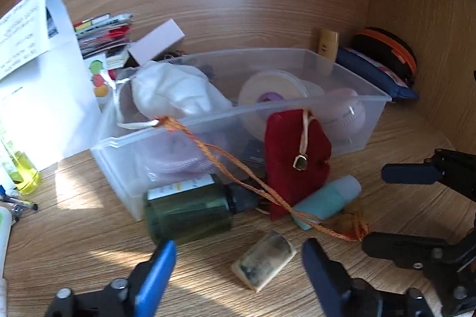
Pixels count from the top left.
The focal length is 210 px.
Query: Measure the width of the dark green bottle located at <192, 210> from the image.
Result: Close to 3.7 centimeters.
